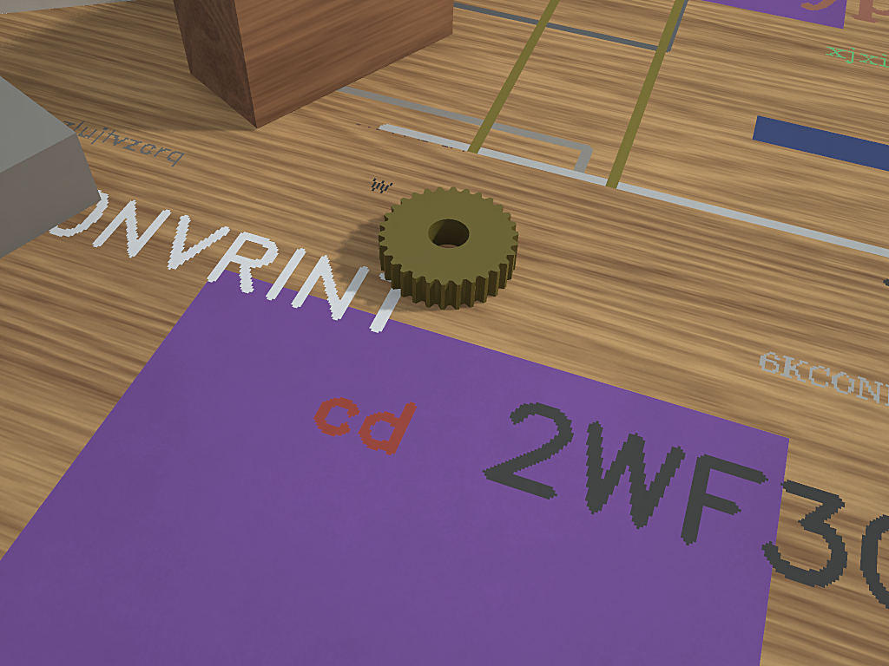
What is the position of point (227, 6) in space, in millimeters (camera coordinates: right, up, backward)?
(-61, 92, -243)

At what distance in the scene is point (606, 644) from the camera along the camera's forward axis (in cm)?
17.2

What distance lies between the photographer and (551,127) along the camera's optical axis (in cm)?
27.6

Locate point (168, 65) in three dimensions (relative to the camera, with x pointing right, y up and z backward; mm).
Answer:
(-93, 91, -293)

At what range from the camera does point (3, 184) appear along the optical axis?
223mm

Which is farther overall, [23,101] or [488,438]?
[23,101]

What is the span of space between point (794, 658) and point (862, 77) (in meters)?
0.21

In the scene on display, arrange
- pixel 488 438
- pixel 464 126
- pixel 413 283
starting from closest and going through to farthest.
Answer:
pixel 488 438 < pixel 413 283 < pixel 464 126

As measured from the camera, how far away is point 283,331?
0.22 metres

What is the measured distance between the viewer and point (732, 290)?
0.23m

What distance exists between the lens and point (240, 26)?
244 millimetres

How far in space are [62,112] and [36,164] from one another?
5.6 centimetres

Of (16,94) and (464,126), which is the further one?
(464,126)

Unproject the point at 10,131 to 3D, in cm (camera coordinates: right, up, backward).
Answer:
(-11.6, 5.4, -23.1)

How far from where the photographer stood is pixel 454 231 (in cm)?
23.7

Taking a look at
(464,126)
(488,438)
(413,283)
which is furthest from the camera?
(464,126)

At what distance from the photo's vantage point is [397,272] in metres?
0.23

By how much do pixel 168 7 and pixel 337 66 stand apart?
0.271 feet

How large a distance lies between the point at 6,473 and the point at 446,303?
11.1cm

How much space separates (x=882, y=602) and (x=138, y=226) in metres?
0.21

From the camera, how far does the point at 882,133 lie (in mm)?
278

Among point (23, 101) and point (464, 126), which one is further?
point (464, 126)

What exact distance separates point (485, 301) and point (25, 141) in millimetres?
129
